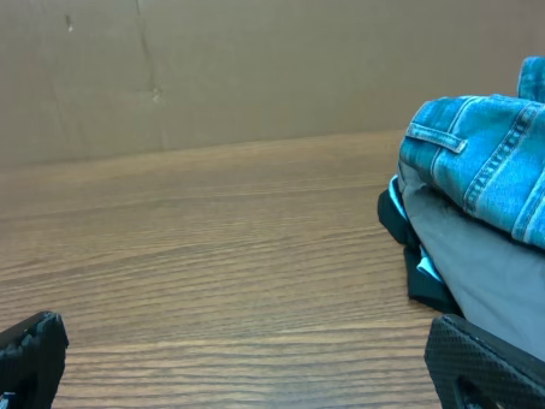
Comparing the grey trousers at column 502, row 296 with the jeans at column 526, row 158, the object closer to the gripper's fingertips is the grey trousers.
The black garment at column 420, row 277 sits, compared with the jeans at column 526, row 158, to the left in the photo.
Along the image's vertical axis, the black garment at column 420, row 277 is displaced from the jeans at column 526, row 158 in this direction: down.
